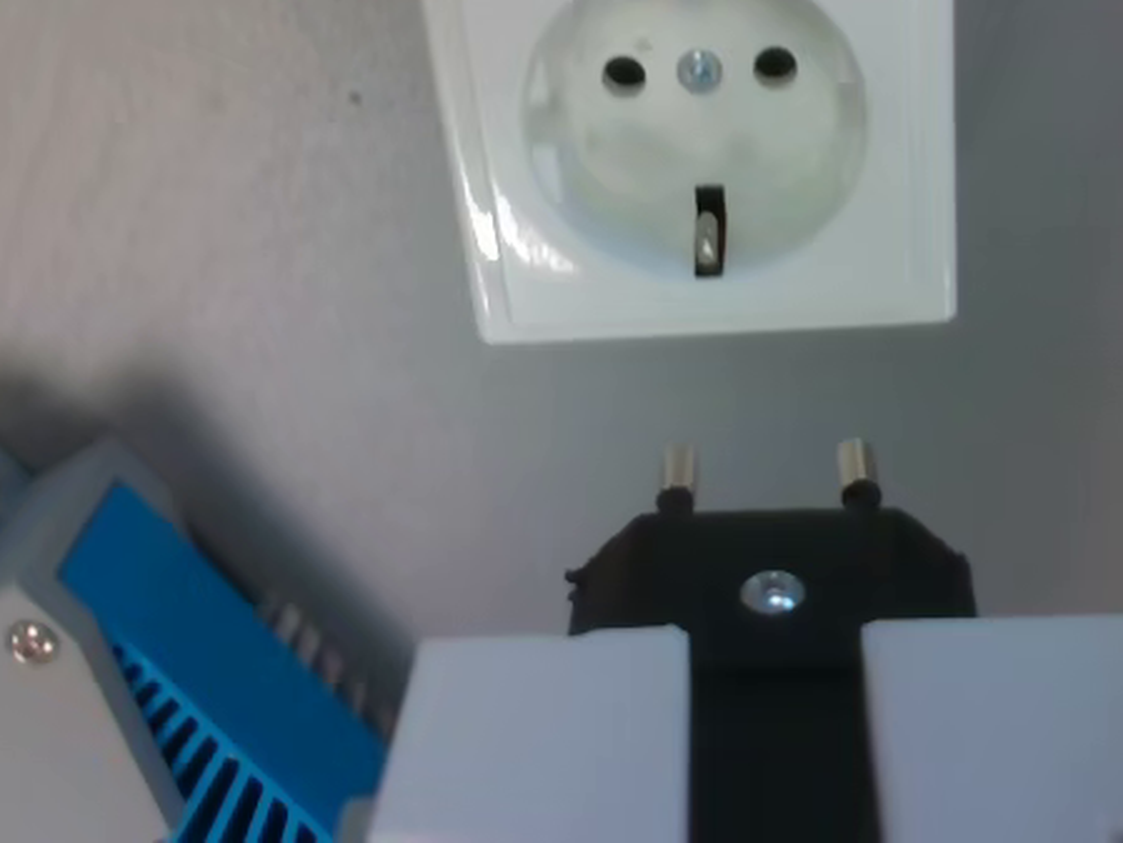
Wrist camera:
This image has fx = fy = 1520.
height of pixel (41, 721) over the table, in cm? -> Its height is 4.0 cm.
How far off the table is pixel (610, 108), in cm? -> It's 3.4 cm up.
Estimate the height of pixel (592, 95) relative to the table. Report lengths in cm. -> It's 3.4 cm up.
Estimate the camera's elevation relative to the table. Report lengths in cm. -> It's 21.5 cm up.
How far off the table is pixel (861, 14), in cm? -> It's 5.1 cm up.
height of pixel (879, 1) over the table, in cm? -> Its height is 5.0 cm.
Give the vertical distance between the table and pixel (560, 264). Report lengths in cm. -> It's 5.0 cm up.
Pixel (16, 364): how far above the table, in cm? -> It's 0.0 cm up.
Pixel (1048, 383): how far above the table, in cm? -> Its height is 0.0 cm.
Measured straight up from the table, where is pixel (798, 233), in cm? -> It's 4.8 cm up.
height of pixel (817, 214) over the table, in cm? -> It's 4.7 cm up.
